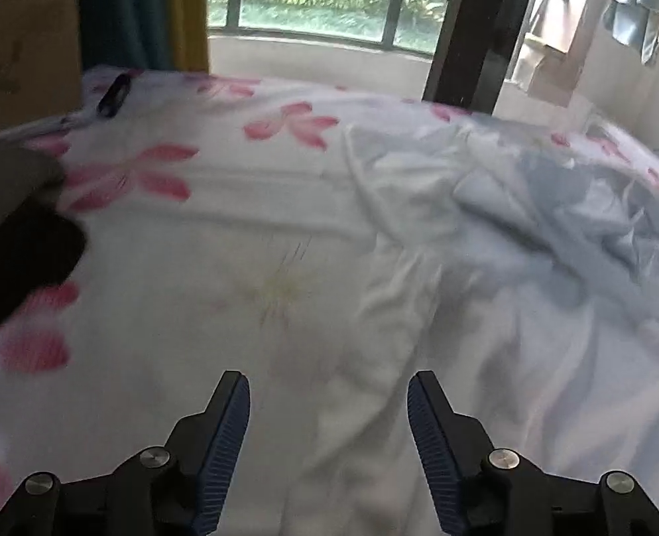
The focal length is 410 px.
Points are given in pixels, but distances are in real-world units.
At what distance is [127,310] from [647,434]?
0.942ft

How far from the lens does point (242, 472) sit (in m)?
0.134

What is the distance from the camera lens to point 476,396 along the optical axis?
0.177 metres

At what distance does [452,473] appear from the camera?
7.4 cm

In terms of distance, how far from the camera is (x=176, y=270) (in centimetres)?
20.3

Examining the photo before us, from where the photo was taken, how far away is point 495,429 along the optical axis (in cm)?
16.4

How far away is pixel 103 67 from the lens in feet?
1.301

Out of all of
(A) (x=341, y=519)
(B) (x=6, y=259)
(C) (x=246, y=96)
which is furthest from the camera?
(C) (x=246, y=96)

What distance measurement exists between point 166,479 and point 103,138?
0.307 m

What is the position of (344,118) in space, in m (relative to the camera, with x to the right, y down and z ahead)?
(0.015, -0.151, 0.396)

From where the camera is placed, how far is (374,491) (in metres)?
0.137

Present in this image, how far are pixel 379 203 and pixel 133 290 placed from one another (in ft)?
0.569

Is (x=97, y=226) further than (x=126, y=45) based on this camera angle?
No

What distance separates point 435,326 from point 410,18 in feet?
6.475

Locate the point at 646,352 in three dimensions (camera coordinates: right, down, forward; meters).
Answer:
(0.222, 0.058, 0.220)

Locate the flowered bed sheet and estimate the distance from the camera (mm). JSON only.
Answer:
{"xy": [215, 263], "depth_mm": 213}

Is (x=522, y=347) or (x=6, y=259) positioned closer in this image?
(x=6, y=259)

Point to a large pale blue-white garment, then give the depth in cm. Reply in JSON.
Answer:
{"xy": [551, 231], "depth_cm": 26.8}

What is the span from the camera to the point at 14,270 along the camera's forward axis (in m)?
0.160
